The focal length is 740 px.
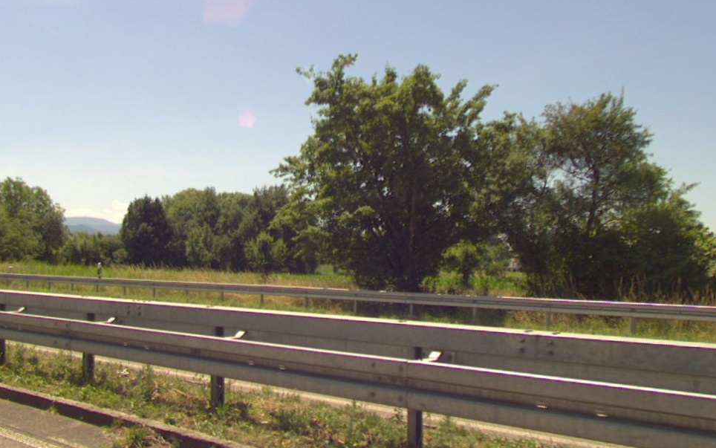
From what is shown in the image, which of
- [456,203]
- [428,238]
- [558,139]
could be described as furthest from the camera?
[428,238]

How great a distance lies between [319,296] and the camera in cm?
2315

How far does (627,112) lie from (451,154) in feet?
16.2

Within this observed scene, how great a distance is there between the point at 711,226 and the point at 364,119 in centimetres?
1073

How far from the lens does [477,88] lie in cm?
2529

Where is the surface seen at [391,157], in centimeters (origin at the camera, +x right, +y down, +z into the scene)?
(105, -214, 2474)

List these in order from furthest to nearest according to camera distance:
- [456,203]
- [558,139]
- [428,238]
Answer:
1. [428,238]
2. [456,203]
3. [558,139]

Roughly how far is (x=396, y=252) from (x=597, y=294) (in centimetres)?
622

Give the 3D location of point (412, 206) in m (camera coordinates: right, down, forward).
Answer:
(1.72, -0.57, 24.43)

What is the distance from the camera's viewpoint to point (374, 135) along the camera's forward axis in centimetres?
2418

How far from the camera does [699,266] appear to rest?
2048cm

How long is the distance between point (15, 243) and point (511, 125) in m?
41.8

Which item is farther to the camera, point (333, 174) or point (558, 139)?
point (333, 174)

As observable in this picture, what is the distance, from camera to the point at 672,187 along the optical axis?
74.4 ft

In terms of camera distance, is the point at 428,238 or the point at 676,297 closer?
the point at 676,297

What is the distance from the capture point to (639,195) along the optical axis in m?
21.1

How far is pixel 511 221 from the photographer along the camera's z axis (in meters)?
23.4

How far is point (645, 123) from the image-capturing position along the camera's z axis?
22122mm

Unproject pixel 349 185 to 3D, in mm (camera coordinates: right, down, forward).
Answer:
(-326, -1303, 25747)

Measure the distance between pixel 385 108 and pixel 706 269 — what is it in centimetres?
980

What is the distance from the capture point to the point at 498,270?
77.8 feet

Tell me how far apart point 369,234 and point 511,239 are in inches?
298

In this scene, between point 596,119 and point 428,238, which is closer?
point 596,119
